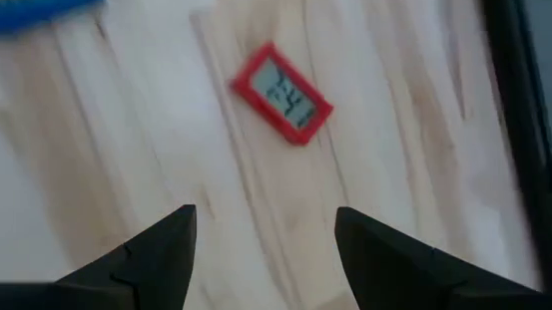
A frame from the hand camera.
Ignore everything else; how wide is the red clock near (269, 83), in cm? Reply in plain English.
I'd say 3.5 cm.
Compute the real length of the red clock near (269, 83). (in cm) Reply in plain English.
I make the red clock near (269, 83) about 6.3 cm.
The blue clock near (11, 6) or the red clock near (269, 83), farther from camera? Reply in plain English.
The red clock sits farther back.
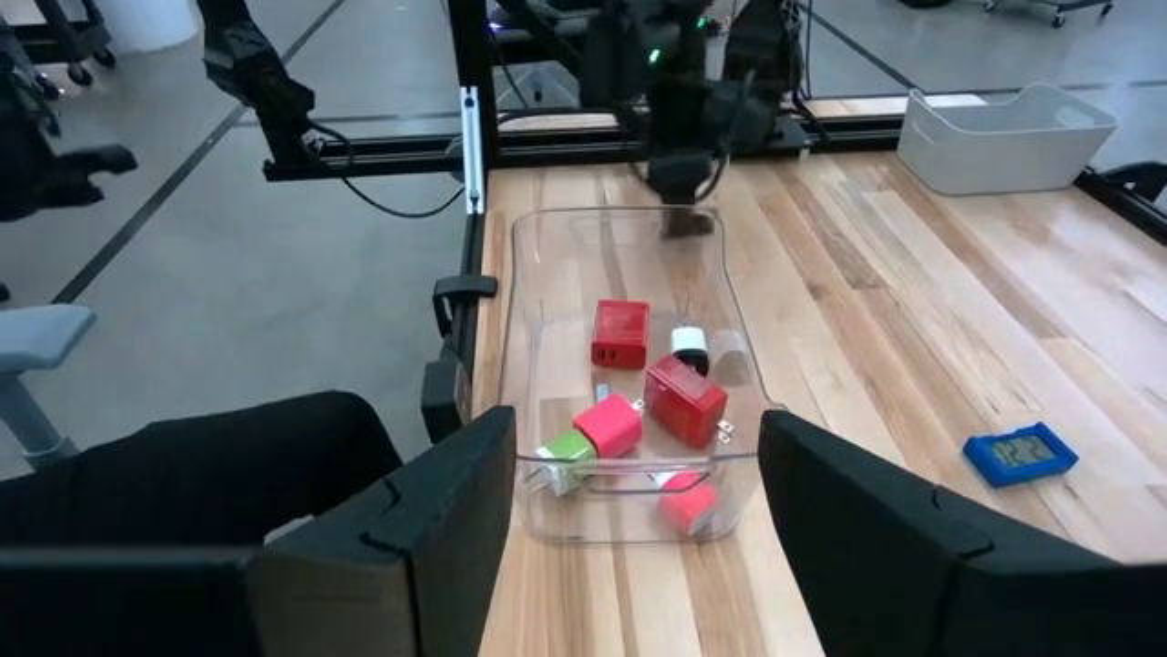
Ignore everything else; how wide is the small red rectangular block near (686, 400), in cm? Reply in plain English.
I'd say 6.1 cm.
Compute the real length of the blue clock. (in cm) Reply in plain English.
I make the blue clock about 6.8 cm.
